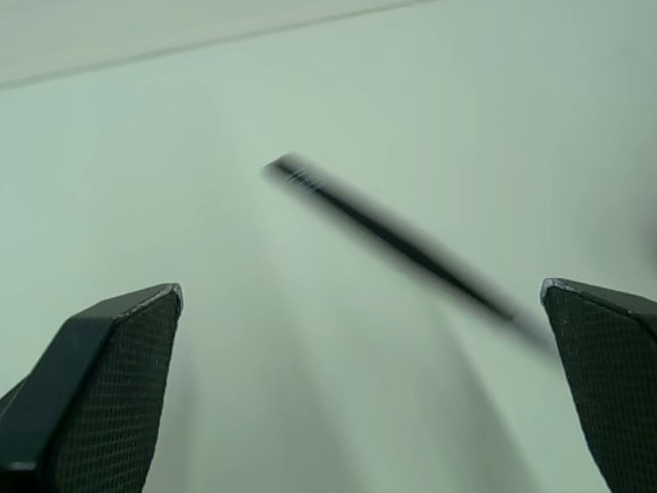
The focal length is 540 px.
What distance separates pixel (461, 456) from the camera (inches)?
5.2 in.
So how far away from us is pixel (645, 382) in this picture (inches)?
2.8 in.
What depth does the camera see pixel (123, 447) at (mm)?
Close to 72 mm.
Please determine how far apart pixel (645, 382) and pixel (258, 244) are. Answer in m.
Roughly 0.121 m in a straight line.
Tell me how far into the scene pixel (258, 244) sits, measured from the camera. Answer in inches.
Close to 6.8 in.
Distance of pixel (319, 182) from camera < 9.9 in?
yep
